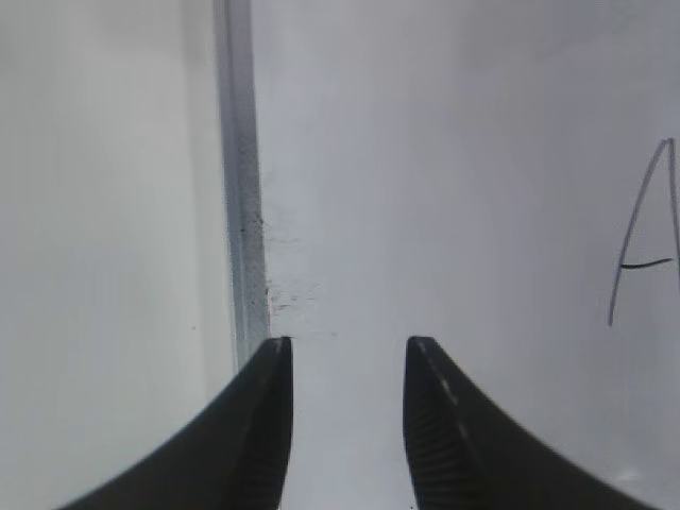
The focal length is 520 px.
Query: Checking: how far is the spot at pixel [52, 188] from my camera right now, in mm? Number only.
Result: 251
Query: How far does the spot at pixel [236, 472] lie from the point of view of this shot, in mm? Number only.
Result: 68
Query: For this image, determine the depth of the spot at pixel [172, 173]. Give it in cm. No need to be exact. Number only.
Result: 26
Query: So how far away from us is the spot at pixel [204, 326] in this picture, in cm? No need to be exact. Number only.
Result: 26
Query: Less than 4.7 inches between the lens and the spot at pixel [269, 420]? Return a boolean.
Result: true
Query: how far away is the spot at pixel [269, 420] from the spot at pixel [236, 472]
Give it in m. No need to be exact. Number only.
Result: 0.02
